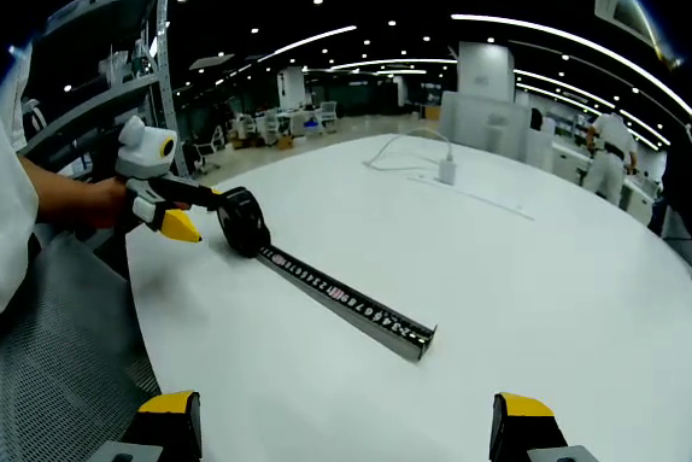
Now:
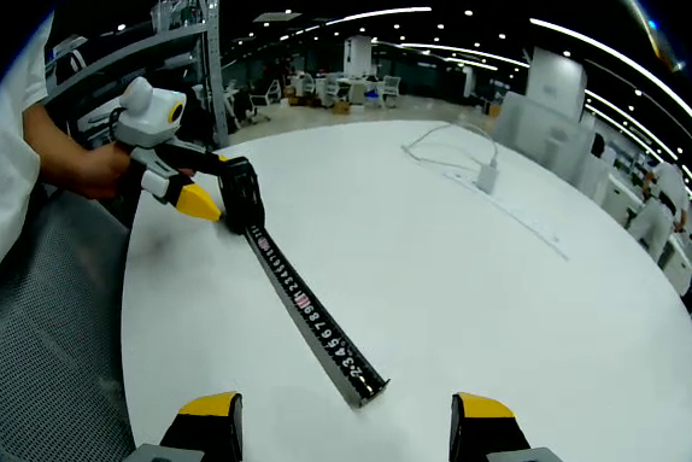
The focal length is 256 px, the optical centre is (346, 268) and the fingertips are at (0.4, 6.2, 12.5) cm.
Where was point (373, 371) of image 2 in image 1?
[419, 326]
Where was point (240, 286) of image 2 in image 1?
[270, 299]
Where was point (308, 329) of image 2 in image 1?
[350, 314]
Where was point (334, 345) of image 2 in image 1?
[378, 318]
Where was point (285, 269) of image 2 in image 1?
[309, 274]
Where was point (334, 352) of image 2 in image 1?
[381, 323]
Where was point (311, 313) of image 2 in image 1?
[348, 300]
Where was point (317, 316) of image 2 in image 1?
[355, 301]
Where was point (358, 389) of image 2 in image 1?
[413, 342]
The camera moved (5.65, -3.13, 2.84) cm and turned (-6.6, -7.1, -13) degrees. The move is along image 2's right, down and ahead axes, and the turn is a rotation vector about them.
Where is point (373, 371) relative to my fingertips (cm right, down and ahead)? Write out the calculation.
In image 1: (419, 326)
Lens distortion: small
With the camera's turn undone = (419, 326) rotated by (6.6, 7.1, 13) degrees = (440, 316)
Shift in x = 440 − 373 = 67 px
Pixels from centre = 440 − 346 = 94 px
Depth = (focal length × move right − pixels from centre × move ahead) ÷ shift = (256 × 5.65 − 94 × 2.84) ÷ 67 = (1446.4 − 266.96) ÷ 67 = 1179.44 ÷ 67 = 17.6 cm
Right of the camera ≈ 2.0 cm
Down from the camera ≈ 7.5 cm
Offset = (right, down, depth) − fingertips = (2.0, 7.5, 17.6) − (0.4, 6.2, 12.5) = (1.6, 1.3, 5.1) cm
Between the fingers? no
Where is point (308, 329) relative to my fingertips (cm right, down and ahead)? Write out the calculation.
In image 1: (350, 314)
Lens distortion: small
With the camera's turn undone = (350, 314) rotated by (6.6, 7.1, 13) degrees = (374, 288)
Shift in x = 374 − 308 = 66 px
Pixels from centre = 374 − 346 = 28 px
Depth = (focal length × move right − pixels from centre × move ahead) ÷ shift = (256 × 5.65 − 28 × 2.84) ÷ 66 = (1446.4 − 79.52) ÷ 66 = 1366.88 ÷ 66 = 20.7 cm
Right of the camera ≈ -3.2 cm
Down from the camera ≈ 5.1 cm
Offset = (right, down, depth) − fingertips = (-3.2, 5.1, 20.7) − (0.4, 6.2, 12.5) = (-3.6, -1.1, 8.2) cm
Between the fingers? no
